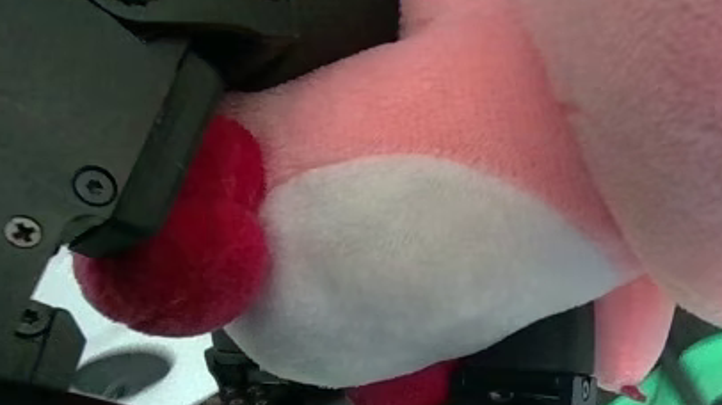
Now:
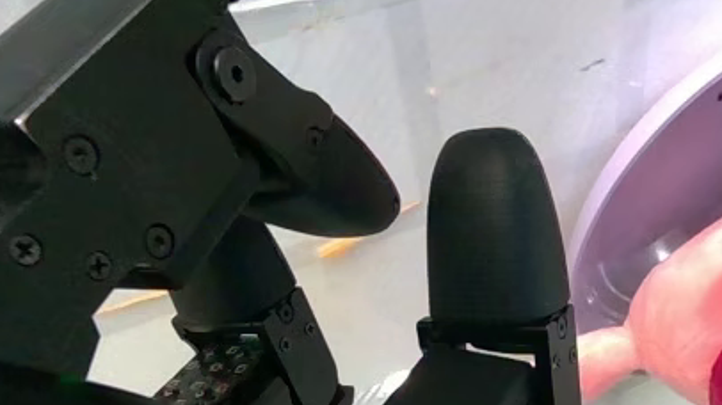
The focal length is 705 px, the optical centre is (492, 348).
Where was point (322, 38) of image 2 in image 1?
out of view
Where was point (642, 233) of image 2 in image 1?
out of view
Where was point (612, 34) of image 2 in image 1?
out of view
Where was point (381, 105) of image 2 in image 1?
out of view
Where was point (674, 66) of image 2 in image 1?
out of view
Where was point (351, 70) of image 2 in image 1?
out of view
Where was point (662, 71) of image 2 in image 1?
out of view
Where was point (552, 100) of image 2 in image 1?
out of view
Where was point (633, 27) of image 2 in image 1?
out of view
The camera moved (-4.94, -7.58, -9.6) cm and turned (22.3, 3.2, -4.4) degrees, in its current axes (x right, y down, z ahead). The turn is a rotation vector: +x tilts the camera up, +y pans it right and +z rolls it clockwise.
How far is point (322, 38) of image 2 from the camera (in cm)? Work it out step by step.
In image 1: out of view, so can't triangulate
Estimated depth ~ 21.9 cm
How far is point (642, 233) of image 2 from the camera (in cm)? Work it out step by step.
In image 1: out of view, so can't triangulate
Estimated depth ~ 34.1 cm
